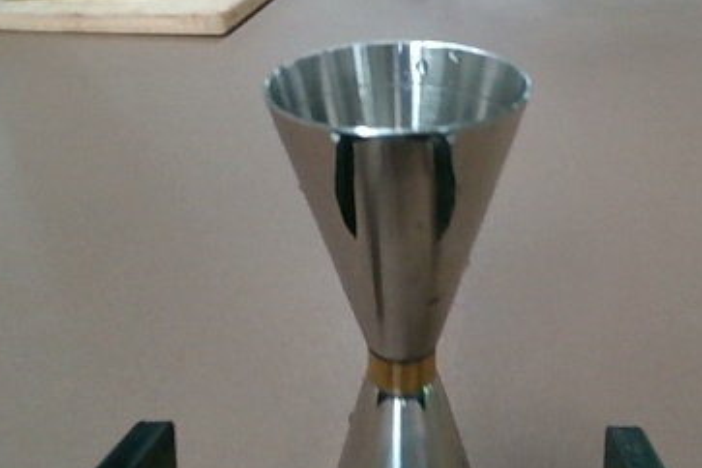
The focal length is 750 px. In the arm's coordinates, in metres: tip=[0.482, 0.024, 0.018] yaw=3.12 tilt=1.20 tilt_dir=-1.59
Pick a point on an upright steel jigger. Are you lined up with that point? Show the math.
Upright steel jigger: pixel (399, 325)
Going straight down, the gripper lands at: (393, 439)
Error right in the picture ≈ 0.002 m
Error up in the picture ≈ -0.007 m (as if seen from straight overhead; perspective puts the point's pixel above the landing spot)
Picture right, in the arm's axes = (cos(yaw), sin(yaw)) = (cos(3.12), sin(3.12)) = (-1.000, 0.022)
Picture up, in the arm's axes = (-sin(yaw), cos(yaw)) = (-0.022, -1.000)
Move = error right × picture right + error up × picture up = 0.002 × (-1.000, 0.022) + (-0.007) × (-0.022, -1.000) = (-0.002, 0.007) m
Target = tip + move = (0.482, 0.024) + (-0.002, 0.007) = (0.480, 0.031) m
Length of the move = √((-0.002)² + 0.007²) = 0.007 m
Lined up (within 0.02 m)? 0.007 < 0.02, so yes
